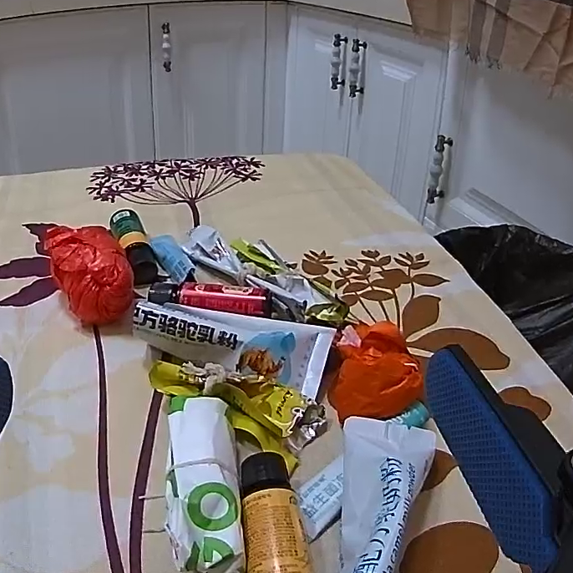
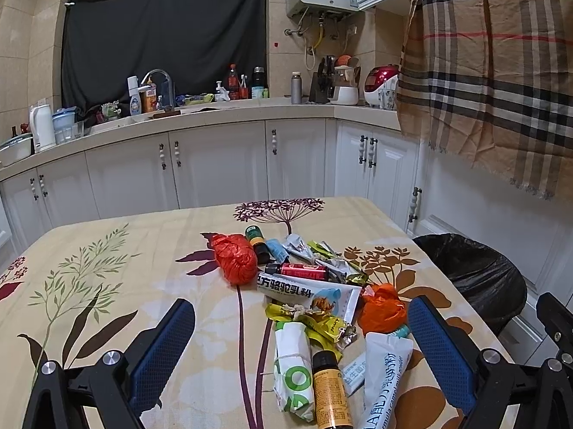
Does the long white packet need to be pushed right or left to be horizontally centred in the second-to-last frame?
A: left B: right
A

